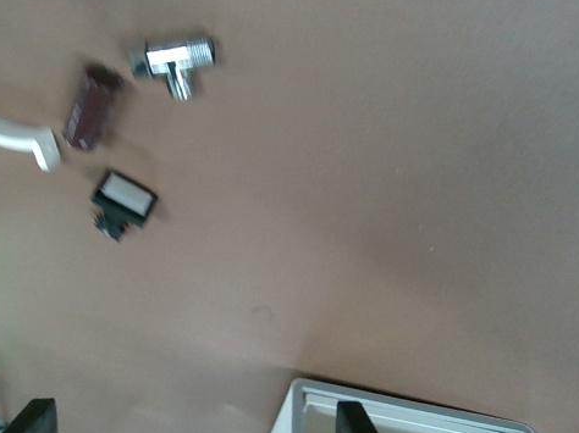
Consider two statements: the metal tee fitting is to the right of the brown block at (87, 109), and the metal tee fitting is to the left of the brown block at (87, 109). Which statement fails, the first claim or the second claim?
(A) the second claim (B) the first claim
A
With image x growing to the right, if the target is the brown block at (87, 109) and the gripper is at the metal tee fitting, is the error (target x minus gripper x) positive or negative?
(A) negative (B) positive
A
